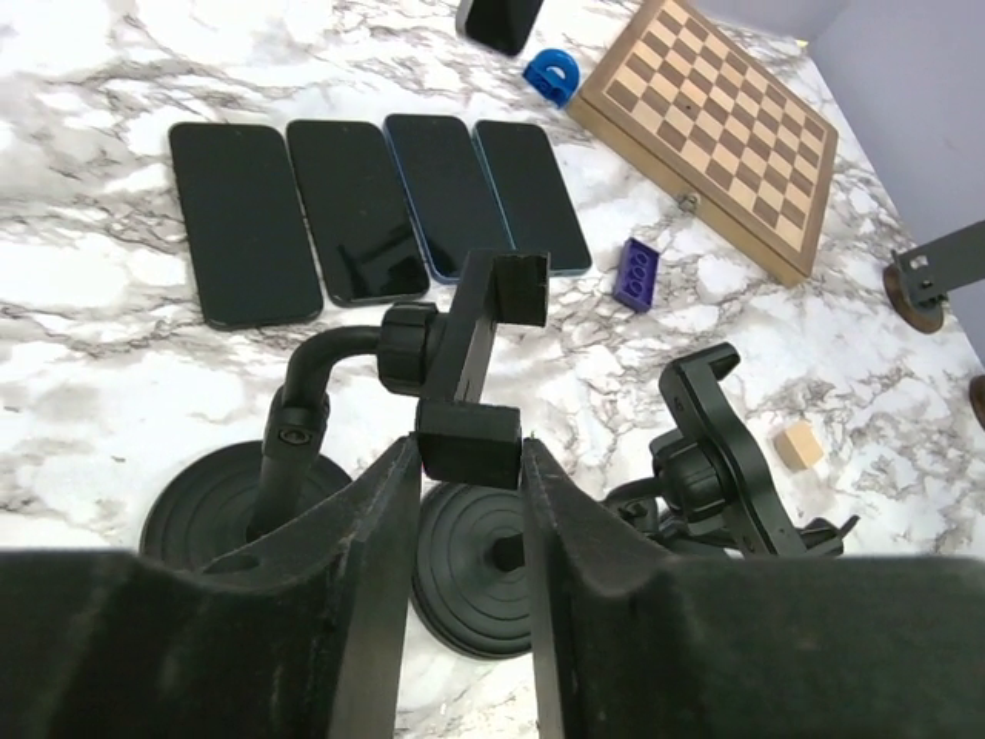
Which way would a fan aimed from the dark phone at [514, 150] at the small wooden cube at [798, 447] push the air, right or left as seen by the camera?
right
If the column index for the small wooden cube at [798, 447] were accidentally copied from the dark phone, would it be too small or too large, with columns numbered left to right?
too small
